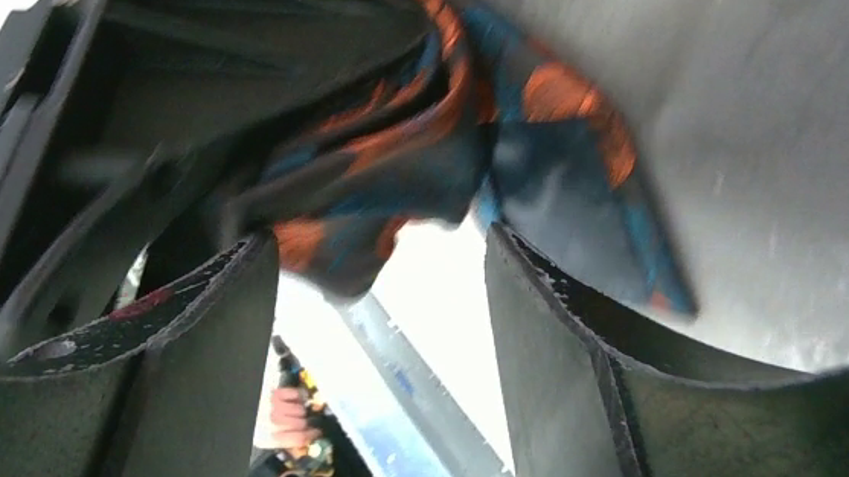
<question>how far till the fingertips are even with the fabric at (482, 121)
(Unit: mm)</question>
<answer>31 mm</answer>
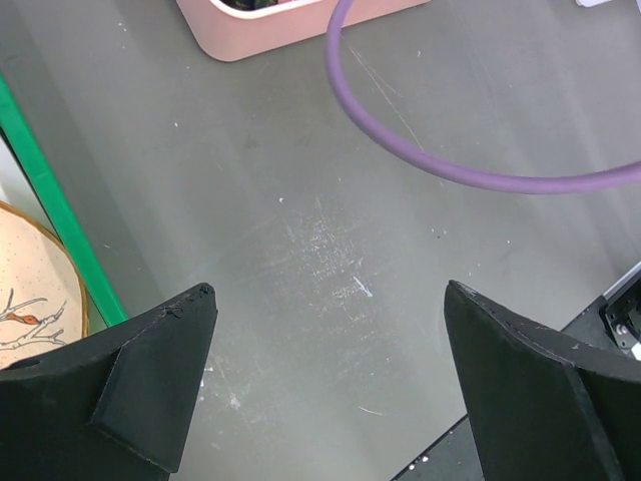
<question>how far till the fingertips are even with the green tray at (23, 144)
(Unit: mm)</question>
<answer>107 mm</answer>
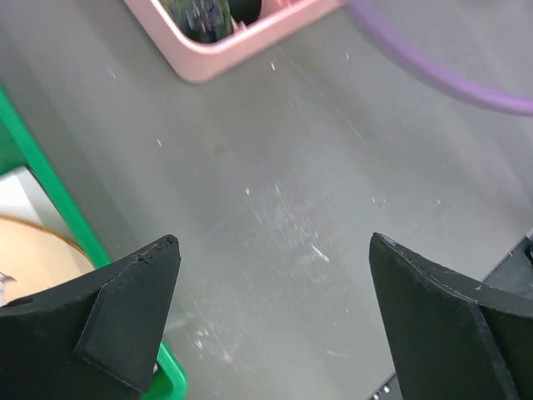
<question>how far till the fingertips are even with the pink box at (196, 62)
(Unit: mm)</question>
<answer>210 mm</answer>
